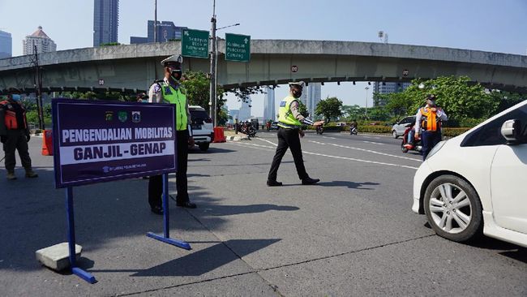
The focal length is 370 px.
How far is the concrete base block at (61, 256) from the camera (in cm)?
296.1
